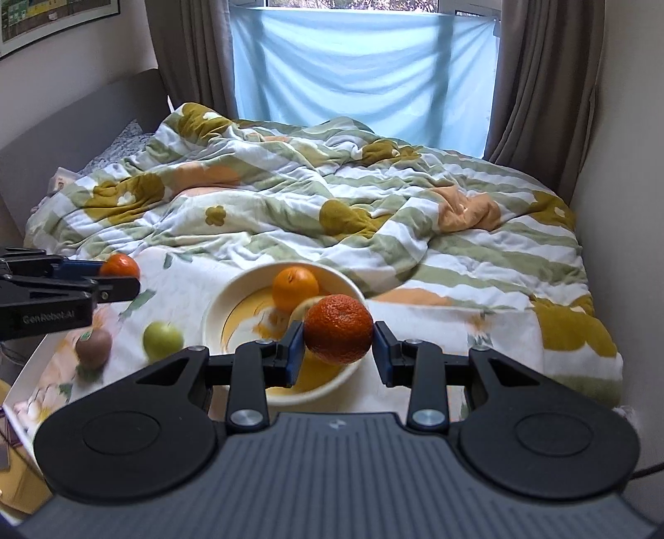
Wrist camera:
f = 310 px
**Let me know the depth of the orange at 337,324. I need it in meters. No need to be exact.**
around 0.13 meters

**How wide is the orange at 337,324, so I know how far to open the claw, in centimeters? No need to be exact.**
around 3 centimeters

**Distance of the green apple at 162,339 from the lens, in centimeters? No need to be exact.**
around 31 centimeters

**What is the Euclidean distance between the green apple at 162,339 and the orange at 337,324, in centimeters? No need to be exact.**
around 27 centimeters

